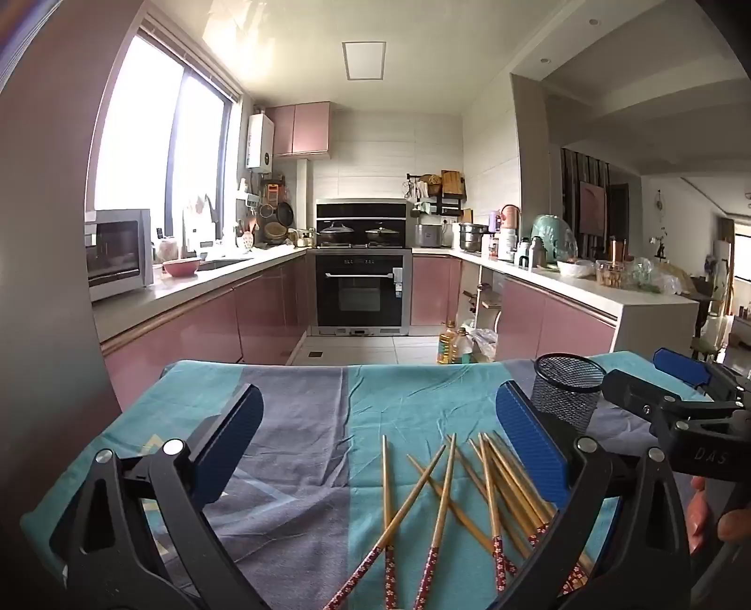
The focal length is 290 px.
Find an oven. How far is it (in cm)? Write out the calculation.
Pixel: (364, 291)
Edges: (314, 291), (410, 291)
Size in pixels = 410 − 314 = 96 px
Actual size ≈ 83.7 cm
Distance = focal length × actual size / size in pixels = 290 × 83.7 / 96 = 252.8 cm
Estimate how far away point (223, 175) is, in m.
2.01
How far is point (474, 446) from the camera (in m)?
0.28
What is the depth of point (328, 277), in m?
2.47
